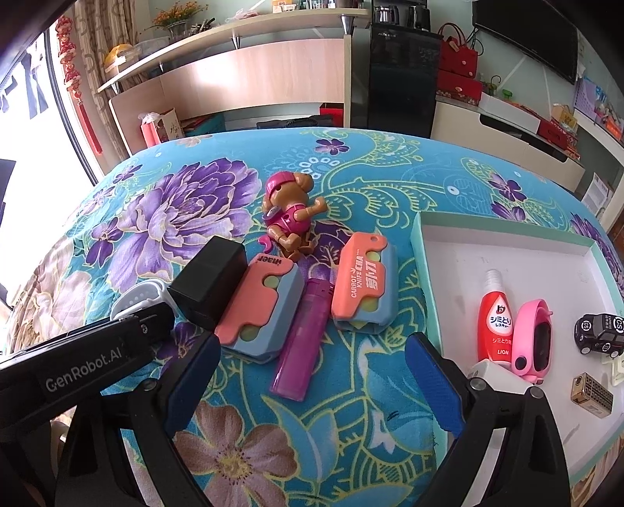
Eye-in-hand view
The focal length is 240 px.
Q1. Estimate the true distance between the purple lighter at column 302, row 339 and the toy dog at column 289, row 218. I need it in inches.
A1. 4 inches.

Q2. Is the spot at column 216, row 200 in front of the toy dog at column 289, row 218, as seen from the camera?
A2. No.

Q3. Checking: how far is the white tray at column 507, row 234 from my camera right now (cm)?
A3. 16 centimetres.

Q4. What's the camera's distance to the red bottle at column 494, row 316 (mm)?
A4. 117 millimetres.

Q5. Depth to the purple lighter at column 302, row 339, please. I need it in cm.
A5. 13 centimetres.

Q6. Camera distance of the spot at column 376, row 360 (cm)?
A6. 13 centimetres.

